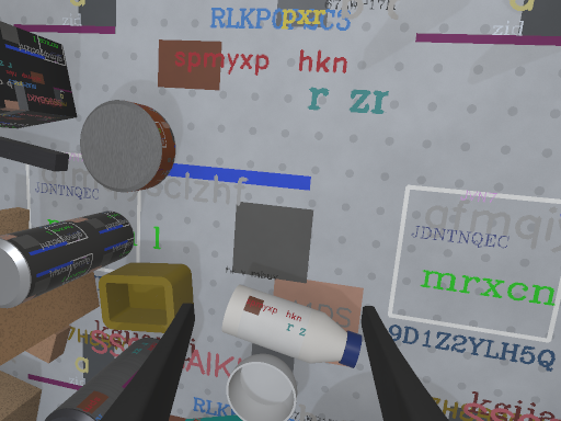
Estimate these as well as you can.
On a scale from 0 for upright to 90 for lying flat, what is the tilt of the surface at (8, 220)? 0°.
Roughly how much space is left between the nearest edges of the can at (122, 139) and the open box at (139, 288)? 7.8 centimeters.
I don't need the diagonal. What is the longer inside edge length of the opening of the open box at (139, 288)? 6.2 centimeters.
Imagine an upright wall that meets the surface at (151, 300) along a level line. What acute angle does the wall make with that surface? 90°.
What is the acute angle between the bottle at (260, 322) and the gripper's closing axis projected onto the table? 14°.
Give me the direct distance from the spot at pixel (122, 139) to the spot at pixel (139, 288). 15.7 centimeters.
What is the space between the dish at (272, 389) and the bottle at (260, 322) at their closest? 1.7 centimeters.
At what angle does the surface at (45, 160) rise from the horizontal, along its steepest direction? 0°.
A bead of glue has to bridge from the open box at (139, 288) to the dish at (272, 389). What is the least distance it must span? 7.0 centimeters.
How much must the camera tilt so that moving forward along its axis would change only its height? 14°.
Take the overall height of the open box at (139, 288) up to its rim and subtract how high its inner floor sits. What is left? 3.3 centimeters.
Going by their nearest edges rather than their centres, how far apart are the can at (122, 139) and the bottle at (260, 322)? 12.8 centimeters.
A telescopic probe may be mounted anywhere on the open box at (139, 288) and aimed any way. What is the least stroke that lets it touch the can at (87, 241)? 0.8 centimeters.
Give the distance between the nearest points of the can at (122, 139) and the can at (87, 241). 3.0 centimeters.
